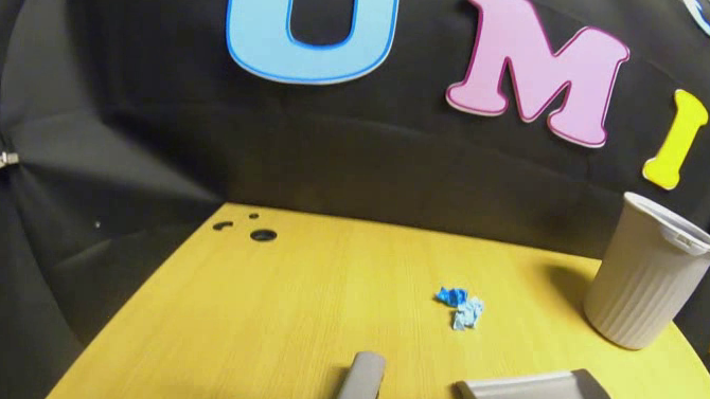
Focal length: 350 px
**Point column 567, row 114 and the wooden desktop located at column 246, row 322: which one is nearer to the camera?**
The wooden desktop located at column 246, row 322

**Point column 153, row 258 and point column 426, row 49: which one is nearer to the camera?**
Point column 426, row 49

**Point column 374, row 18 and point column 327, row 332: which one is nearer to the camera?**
Point column 327, row 332

